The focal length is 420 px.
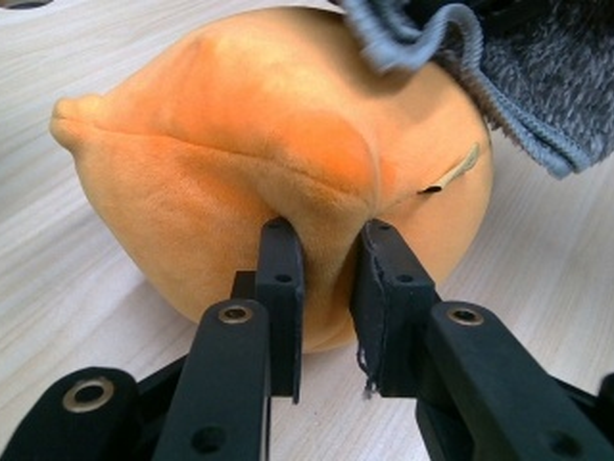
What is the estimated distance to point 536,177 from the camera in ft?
0.866

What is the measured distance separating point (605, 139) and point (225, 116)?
5.00 inches

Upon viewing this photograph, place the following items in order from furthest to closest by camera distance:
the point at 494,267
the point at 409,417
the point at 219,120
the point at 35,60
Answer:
1. the point at 35,60
2. the point at 494,267
3. the point at 409,417
4. the point at 219,120

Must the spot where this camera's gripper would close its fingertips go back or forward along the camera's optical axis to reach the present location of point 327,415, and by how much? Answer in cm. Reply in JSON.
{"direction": "forward", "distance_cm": 4.5}

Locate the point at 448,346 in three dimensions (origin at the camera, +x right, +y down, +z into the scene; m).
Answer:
(0.022, 0.018, 0.066)

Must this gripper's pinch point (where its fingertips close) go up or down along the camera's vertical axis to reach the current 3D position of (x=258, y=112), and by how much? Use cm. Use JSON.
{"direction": "up", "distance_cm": 3.5}

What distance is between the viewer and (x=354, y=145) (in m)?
0.094

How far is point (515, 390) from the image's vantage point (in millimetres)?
55

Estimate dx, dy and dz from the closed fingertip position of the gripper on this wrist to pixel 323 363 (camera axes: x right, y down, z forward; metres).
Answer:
(0.002, 0.047, 0.057)

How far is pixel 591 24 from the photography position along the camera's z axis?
0.139 meters

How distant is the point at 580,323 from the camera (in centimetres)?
20.2

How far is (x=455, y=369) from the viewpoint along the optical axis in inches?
2.46

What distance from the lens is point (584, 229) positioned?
0.242m

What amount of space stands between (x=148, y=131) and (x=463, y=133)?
91 mm

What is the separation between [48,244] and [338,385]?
14.2 cm

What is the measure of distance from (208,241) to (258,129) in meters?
0.033

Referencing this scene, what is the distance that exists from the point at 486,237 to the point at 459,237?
0.320 feet

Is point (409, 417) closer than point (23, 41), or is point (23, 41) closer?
point (409, 417)

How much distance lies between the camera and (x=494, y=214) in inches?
9.40

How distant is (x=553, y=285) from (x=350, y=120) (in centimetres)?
16.4

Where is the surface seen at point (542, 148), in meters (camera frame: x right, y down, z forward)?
(0.080, -0.028, 0.145)

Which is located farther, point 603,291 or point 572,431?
point 603,291

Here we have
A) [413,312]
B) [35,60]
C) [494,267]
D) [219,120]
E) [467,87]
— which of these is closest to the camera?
[413,312]

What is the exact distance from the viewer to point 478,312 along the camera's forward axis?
0.243 feet

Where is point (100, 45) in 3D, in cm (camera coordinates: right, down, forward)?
(-14.3, -12.9, 28.2)

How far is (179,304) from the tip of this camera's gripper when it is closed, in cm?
5.0

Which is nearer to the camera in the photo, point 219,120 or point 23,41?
point 219,120
